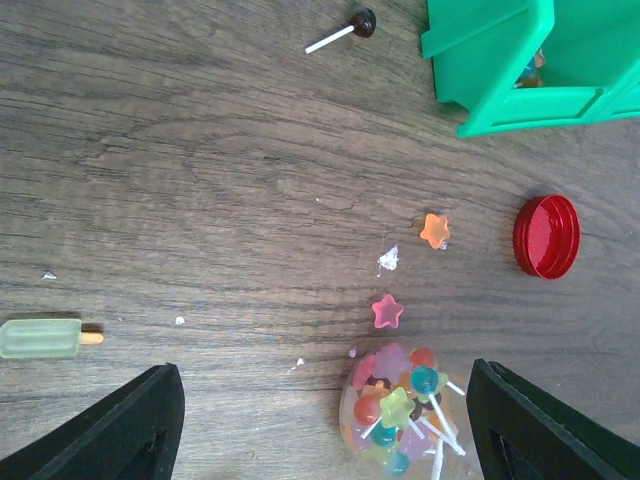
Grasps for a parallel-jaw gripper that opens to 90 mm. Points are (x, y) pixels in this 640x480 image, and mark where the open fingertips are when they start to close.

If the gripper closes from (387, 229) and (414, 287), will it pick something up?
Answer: No

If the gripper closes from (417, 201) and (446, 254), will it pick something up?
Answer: Yes

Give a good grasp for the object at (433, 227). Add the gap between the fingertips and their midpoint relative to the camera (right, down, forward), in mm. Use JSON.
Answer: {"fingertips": [[430, 264], [434, 197]], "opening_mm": 43, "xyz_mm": [69, -8, 249]}

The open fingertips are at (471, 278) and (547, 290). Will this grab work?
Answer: No

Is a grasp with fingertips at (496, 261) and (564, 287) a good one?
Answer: No

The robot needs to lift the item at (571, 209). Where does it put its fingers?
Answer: [[538, 292], [546, 180]]

